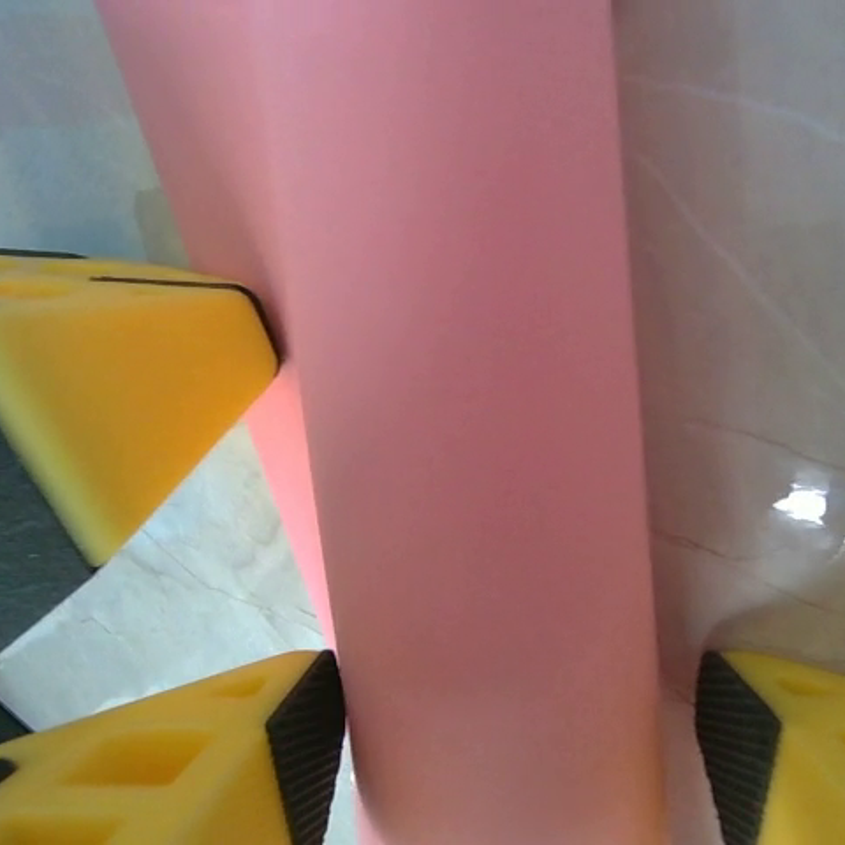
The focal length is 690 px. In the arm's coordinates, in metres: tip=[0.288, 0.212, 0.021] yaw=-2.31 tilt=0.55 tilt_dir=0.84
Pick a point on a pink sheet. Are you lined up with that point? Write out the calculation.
Pink sheet: pixel (404, 162)
Going straight down, the gripper lands at: (522, 685)
Offset right in the image ≈ -0.013 m
Offset up in the image ≈ 0.066 m
Image right, in the arm's axes = (cos(yaw), sin(yaw)) = (cos(-2.31), sin(-2.31)) = (-0.674, -0.739)
Image up, in the arm's axes = (-sin(yaw), cos(yaw)) = (0.739, -0.674)
Move = offset right × image right + offset up × image up = -0.013 × (-0.674, -0.739) + 0.066 × (0.739, -0.674) = (0.058, -0.035) m
New position = tip + move = (0.288, 0.212) + (0.058, -0.035) = (0.346, 0.177) m
Length of the move = √(0.058² + (-0.035)²) = 0.068 m
Lined up (within 0.02 m)? 0.068 ≥ 0.02, so no
